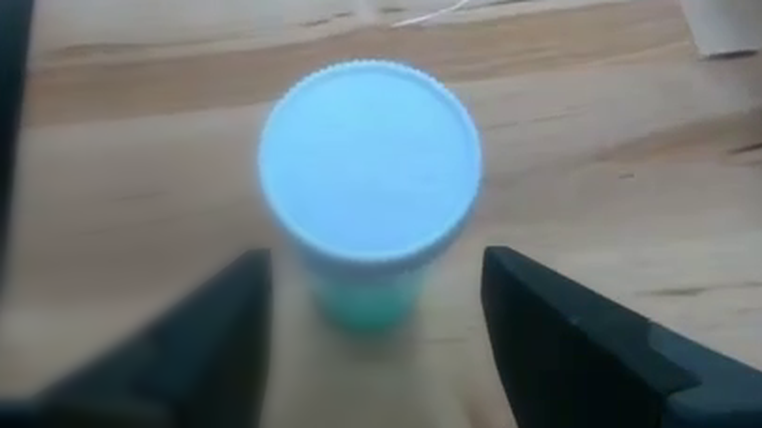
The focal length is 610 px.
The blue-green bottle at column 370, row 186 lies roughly 3 centimetres from the fingertips.
